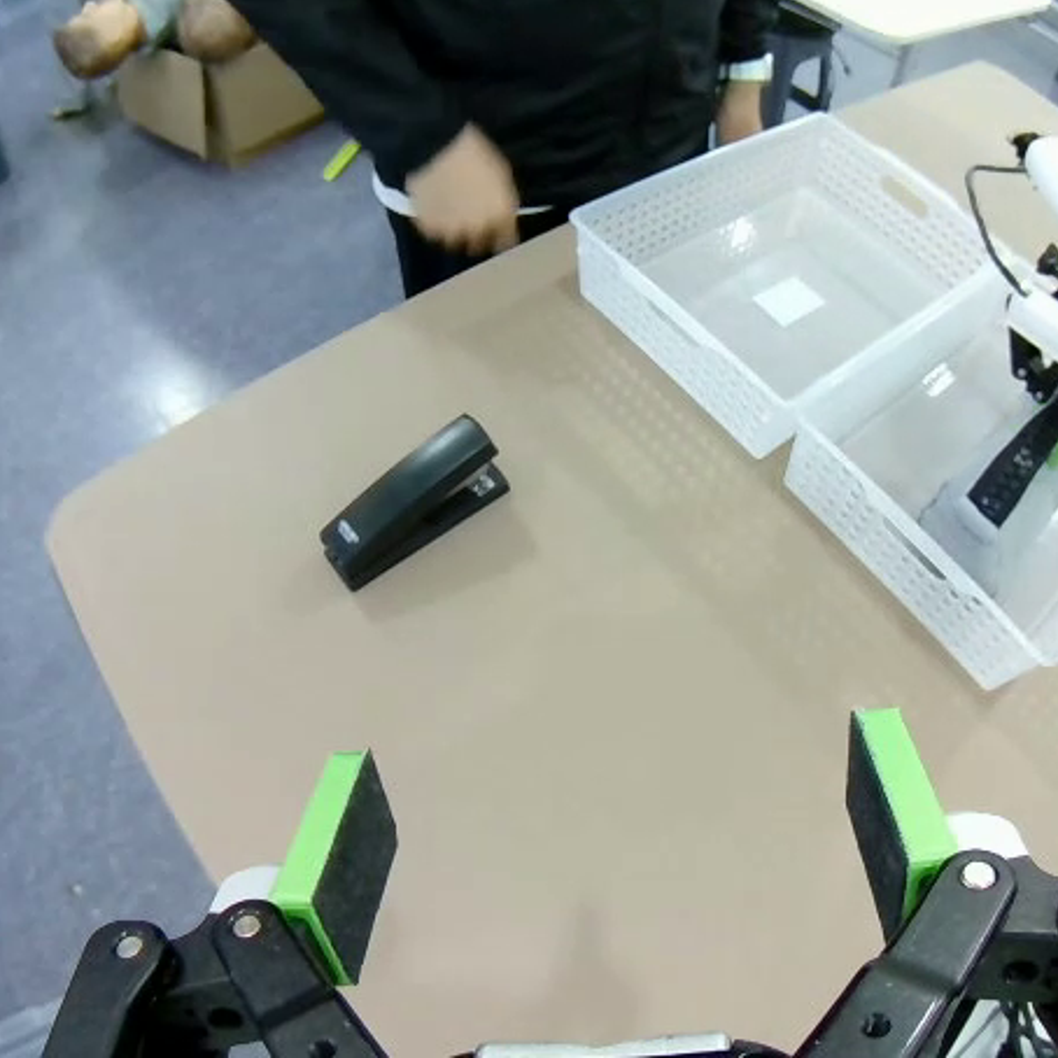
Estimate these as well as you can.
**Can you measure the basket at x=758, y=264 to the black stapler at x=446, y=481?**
0.343 m

